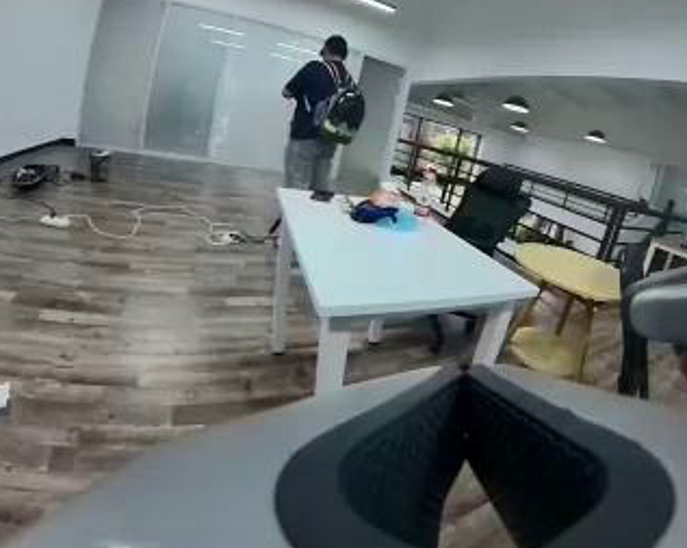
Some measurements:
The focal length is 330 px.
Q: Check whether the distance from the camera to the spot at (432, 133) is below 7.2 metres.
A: yes
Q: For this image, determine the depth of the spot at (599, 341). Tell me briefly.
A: Around 1.9 metres.
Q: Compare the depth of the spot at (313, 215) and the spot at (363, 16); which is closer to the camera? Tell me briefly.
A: Pretty sure it's the spot at (313, 215).
